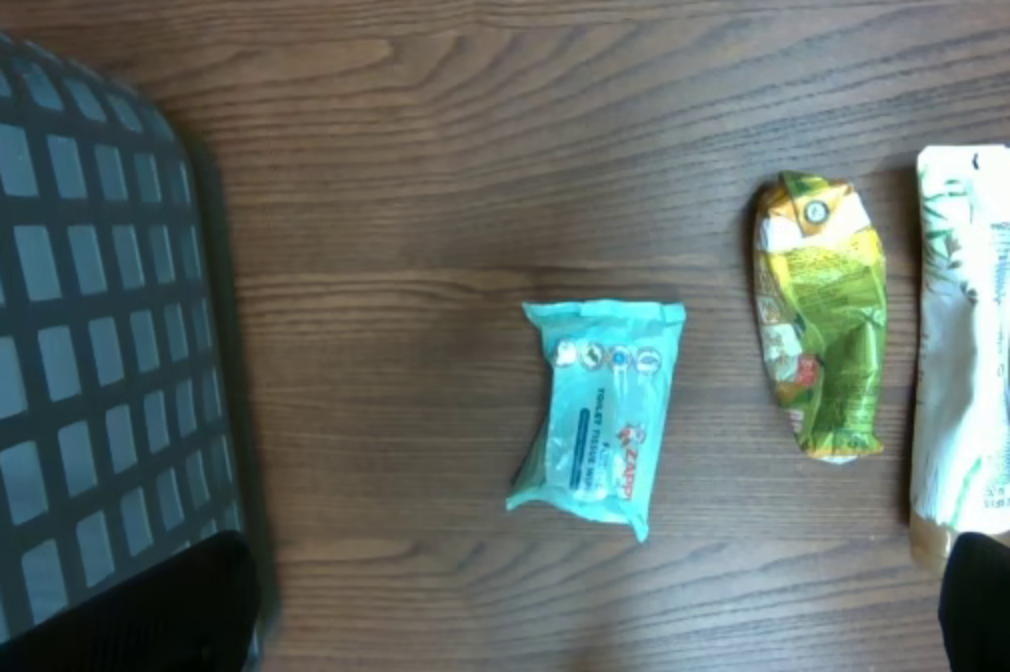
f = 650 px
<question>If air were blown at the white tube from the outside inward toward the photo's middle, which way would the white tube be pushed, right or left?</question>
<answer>left</answer>
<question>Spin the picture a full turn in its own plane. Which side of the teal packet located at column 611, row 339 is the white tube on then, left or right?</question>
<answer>right</answer>
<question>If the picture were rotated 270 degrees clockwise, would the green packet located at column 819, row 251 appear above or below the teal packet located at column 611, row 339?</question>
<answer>above</answer>
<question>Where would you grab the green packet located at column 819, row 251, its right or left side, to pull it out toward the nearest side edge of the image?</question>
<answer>right</answer>
